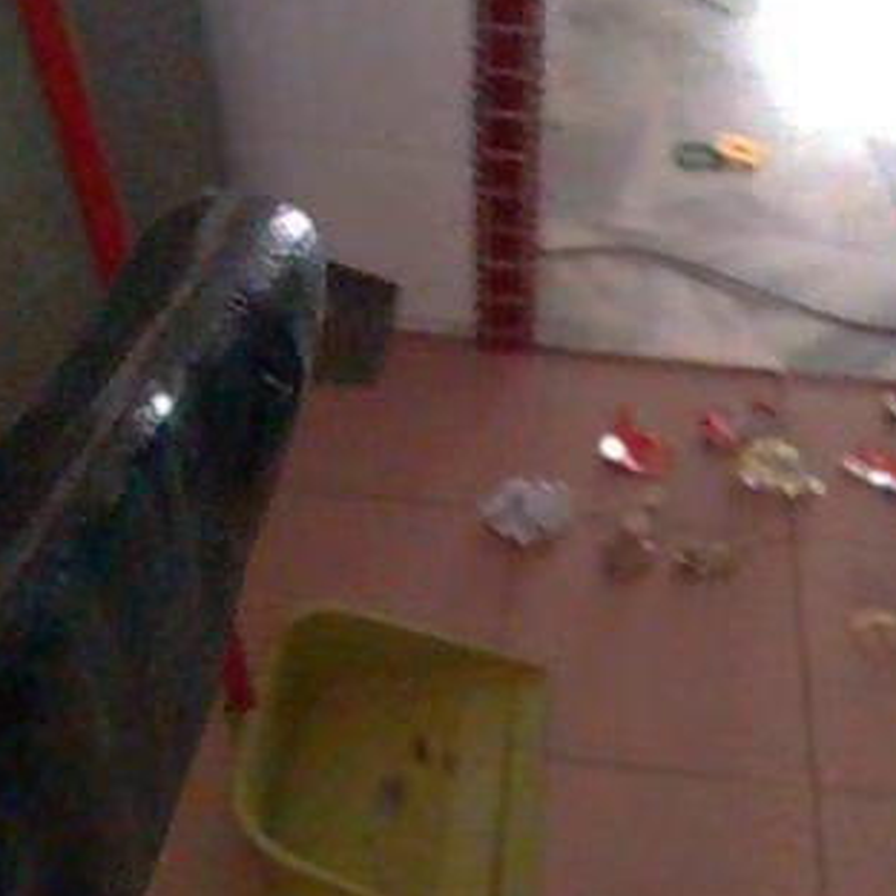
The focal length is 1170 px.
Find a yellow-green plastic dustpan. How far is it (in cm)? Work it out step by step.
Position in the image: (392, 776)
Edge pixels: (239, 736), (548, 827)
Span in the image = sqrt((548 - 239)^2 + (827 - 736)^2) = 322 px
Actual span ≈ 24.8 cm
Depth = focal length * actual span / span in the image = 1170 * 24.8 / 322 = 90.1 cm
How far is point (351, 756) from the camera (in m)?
0.941
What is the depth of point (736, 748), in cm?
97.2
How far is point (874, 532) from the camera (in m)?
1.175
